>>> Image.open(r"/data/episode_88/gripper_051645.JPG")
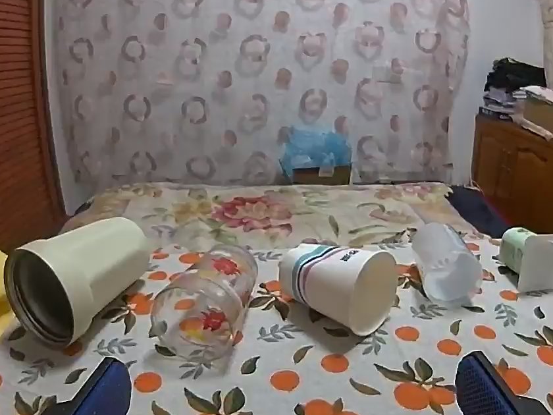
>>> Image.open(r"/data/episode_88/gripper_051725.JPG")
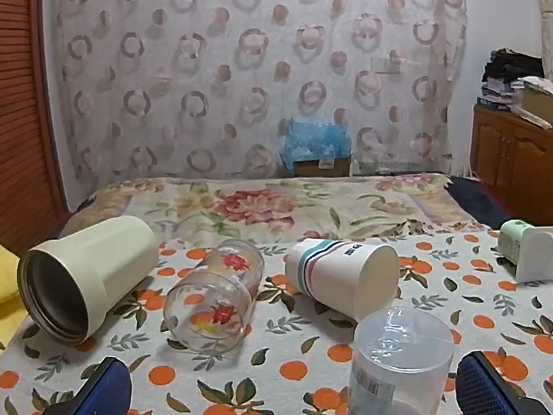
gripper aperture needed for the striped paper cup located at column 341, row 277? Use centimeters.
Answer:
6.2 cm
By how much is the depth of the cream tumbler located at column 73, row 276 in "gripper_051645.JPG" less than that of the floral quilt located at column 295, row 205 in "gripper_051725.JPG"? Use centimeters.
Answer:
107.1 cm
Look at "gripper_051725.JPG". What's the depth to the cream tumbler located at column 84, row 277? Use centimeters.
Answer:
29.2 cm
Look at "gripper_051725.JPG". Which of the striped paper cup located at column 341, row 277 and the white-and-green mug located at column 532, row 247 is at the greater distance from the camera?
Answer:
The white-and-green mug
